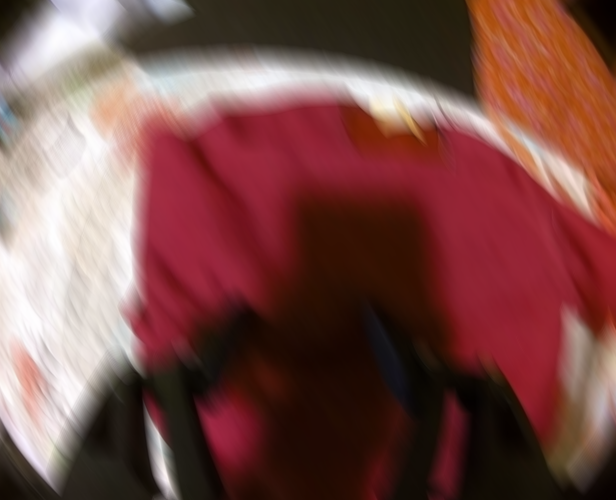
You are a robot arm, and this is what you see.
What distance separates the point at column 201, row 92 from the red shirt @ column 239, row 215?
~18.8 cm
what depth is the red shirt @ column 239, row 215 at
~13.0 cm
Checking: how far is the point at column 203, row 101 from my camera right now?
~19.5 cm
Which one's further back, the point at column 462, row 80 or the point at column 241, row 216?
the point at column 462, row 80
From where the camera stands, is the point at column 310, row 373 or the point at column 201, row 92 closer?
the point at column 310, row 373
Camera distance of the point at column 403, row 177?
~14.6 cm
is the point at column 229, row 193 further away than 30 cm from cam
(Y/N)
N
